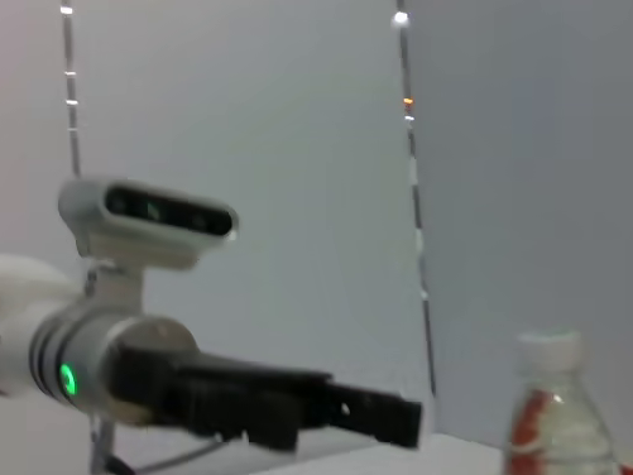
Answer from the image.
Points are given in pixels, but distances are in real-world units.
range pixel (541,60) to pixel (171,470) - 576 mm
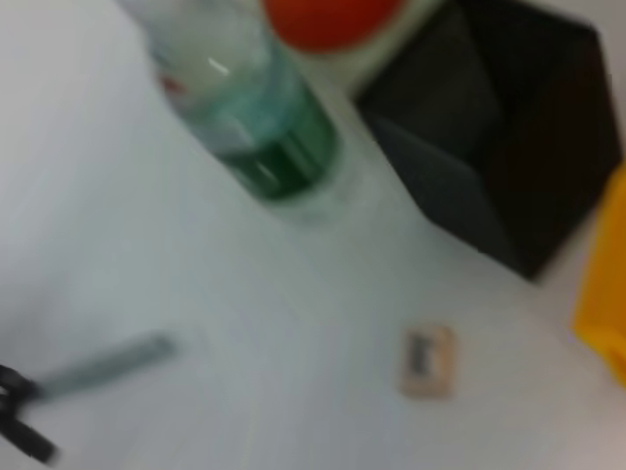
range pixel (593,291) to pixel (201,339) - 229 mm
